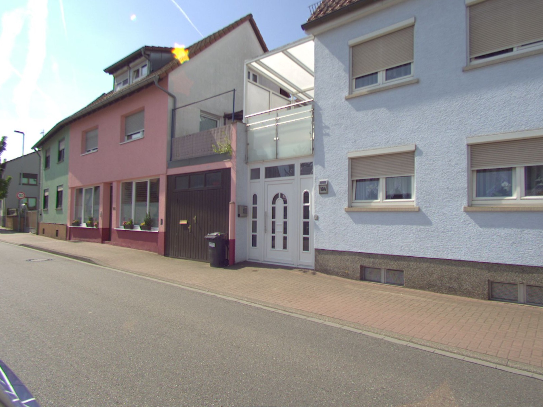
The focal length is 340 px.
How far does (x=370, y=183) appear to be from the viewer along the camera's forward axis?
788 cm

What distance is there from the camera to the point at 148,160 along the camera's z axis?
1253 centimetres

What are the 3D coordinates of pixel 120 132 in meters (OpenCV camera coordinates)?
(-6.30, -2.90, 14.14)

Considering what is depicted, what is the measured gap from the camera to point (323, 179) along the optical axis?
8231 mm

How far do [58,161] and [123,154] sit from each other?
8.98 metres

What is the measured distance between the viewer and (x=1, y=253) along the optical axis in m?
12.2

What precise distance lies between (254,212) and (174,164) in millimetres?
3620

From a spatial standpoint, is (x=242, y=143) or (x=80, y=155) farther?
(x=80, y=155)

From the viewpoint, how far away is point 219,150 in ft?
33.5

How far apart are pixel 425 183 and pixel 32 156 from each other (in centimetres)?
4571

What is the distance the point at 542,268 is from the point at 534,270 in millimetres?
110

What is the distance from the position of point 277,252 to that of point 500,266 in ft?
16.6

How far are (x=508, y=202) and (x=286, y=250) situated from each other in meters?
4.99

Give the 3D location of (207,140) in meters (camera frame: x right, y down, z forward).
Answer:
(-2.01, -1.92, 10.61)

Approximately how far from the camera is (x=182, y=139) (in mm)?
11426

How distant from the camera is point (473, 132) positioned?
6.25 meters

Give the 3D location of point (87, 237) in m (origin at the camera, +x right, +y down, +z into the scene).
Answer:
(-8.78, 1.56, 16.08)

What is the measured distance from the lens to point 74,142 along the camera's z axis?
1738 centimetres

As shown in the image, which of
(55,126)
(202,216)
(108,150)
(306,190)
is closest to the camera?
(306,190)

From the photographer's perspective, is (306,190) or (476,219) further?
(306,190)

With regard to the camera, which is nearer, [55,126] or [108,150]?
[108,150]

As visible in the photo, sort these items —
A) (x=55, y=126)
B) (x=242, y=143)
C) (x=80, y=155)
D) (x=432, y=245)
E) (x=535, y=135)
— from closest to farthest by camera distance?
(x=535, y=135) → (x=432, y=245) → (x=242, y=143) → (x=80, y=155) → (x=55, y=126)

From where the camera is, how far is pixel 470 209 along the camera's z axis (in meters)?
6.24
